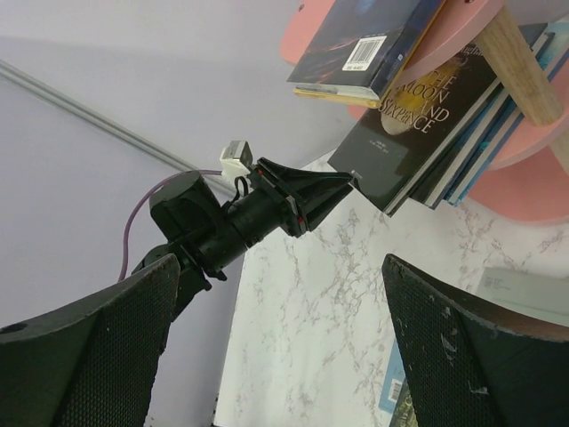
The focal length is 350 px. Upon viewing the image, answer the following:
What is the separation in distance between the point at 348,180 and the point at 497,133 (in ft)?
0.552

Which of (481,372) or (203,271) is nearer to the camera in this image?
(481,372)

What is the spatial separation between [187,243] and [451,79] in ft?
1.148

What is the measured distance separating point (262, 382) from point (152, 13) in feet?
2.761

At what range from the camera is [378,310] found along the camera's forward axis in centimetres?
64.4

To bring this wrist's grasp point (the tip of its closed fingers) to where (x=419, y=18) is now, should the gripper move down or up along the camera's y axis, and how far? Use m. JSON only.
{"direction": "up", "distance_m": 0.171}

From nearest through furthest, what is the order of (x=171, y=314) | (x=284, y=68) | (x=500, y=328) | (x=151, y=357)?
(x=500, y=328) → (x=151, y=357) → (x=171, y=314) → (x=284, y=68)

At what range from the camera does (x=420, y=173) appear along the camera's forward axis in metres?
0.373

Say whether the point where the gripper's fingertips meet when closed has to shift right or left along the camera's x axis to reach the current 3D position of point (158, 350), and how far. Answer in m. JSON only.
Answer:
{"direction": "left", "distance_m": 0.043}

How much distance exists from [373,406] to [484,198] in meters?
0.384

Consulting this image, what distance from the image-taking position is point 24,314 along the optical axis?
760 millimetres

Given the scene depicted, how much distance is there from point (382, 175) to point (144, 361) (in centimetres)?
35.0

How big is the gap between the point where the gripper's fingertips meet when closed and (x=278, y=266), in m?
0.802

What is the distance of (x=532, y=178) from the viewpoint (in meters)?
0.502

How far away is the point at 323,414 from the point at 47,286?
678 millimetres

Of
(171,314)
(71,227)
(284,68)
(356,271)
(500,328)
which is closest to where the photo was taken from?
(500,328)

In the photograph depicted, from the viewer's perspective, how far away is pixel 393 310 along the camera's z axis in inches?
5.30

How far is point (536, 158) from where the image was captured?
1.665 feet

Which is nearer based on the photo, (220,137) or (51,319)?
(51,319)

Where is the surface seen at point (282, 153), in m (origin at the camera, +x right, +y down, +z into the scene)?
(-0.001, -0.183, 1.049)

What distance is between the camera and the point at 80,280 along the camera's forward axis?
2.796 ft

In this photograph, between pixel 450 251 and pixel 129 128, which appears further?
pixel 129 128

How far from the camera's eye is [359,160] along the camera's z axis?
45.2 centimetres

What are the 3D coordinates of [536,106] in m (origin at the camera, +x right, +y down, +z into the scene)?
(0.245, -0.104, 0.331)

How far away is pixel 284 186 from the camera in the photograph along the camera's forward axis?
1.387ft

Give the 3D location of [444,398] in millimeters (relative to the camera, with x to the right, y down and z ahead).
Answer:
(43, 49, 91)

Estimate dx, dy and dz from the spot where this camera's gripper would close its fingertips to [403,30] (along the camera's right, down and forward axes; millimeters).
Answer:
(94, -161, 114)
